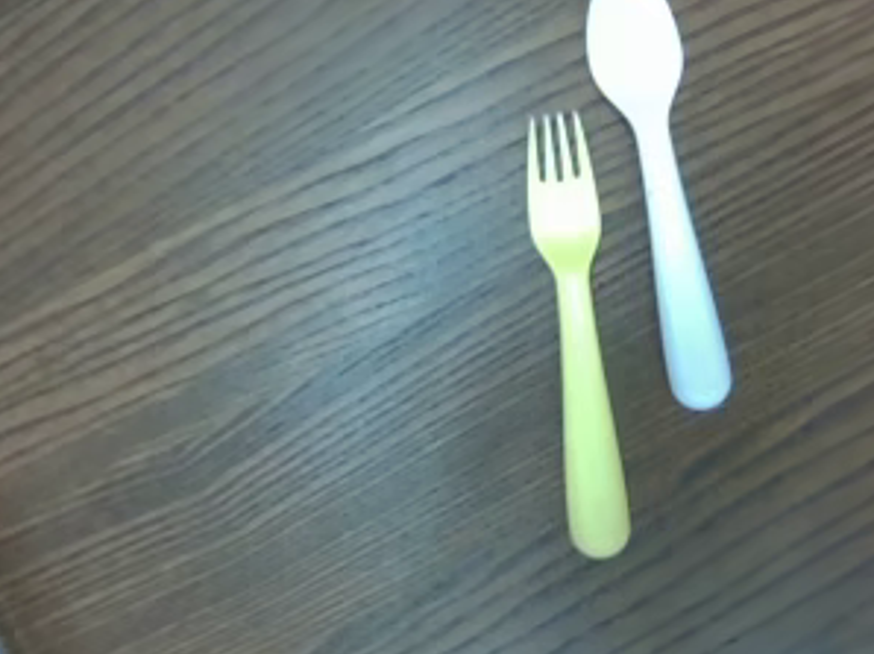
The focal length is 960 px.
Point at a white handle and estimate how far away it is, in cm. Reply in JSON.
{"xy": [687, 309], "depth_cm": 34.2}
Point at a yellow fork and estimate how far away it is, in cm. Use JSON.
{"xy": [564, 200], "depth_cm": 34.6}
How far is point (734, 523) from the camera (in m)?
0.35
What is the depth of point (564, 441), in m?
0.35
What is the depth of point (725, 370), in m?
0.34
